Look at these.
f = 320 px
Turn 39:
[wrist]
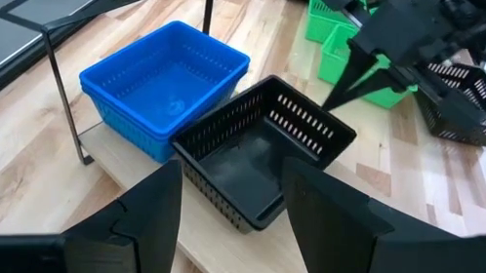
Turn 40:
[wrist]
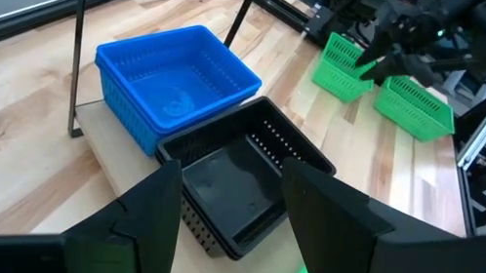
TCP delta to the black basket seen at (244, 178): right: 3.7 cm, down: 13.2 cm, forward: 21.8 cm
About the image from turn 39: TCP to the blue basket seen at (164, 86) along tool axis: 28.3 cm
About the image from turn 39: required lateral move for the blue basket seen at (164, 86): left
